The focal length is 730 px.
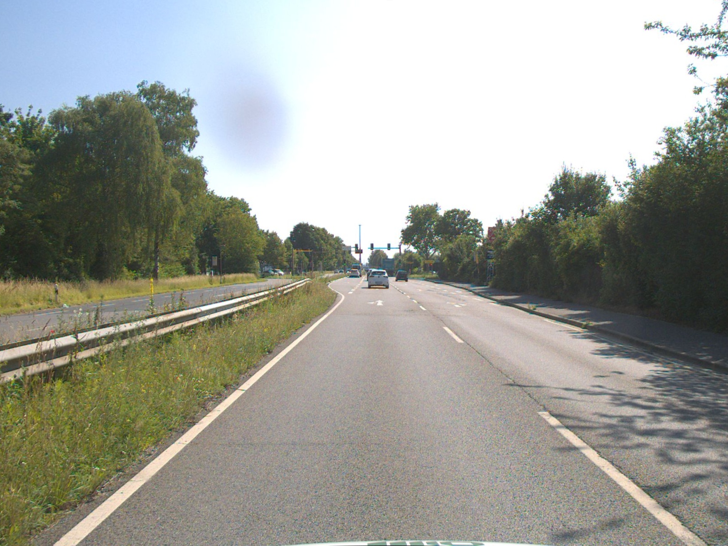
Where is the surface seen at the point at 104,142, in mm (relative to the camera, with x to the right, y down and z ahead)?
(-18956, -9098, 54257)

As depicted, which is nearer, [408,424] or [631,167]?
[408,424]

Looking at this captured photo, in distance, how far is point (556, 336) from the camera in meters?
18.1

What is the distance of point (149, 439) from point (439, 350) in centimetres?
890

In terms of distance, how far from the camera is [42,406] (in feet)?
19.7

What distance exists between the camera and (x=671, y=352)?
15.0 metres

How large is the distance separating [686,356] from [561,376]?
15.4 feet

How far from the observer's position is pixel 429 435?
22.7 ft

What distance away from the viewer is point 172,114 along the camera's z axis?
2681 inches

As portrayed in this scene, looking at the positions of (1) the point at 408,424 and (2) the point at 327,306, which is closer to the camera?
(1) the point at 408,424

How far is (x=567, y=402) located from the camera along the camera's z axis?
28.5ft

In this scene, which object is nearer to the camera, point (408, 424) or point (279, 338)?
point (408, 424)

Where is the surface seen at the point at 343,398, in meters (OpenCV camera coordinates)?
(-0.25, 1.43, 8.83)

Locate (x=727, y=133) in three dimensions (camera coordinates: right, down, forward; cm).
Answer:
(832, -303, 1653)

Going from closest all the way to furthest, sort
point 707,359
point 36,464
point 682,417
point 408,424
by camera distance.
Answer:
point 36,464 → point 408,424 → point 682,417 → point 707,359

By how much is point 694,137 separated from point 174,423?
1616 centimetres

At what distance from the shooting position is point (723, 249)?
17.9 metres

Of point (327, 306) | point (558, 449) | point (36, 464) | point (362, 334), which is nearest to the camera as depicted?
point (36, 464)

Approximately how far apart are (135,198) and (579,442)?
52.8 m

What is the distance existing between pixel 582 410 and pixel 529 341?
8.51m

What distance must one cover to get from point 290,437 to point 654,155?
602 inches

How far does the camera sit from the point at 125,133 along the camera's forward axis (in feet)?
178

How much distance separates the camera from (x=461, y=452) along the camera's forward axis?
6.19 m
